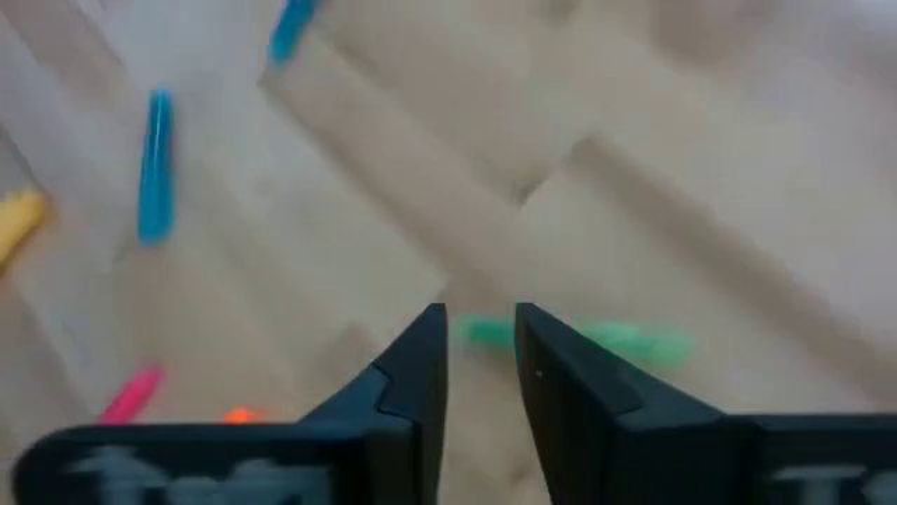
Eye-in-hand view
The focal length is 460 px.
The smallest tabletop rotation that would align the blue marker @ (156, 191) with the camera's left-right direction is 88 degrees.
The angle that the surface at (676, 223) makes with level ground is 0 degrees.
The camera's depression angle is 73 degrees.
